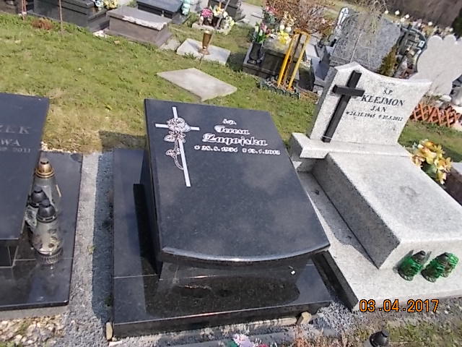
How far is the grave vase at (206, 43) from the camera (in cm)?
457.5
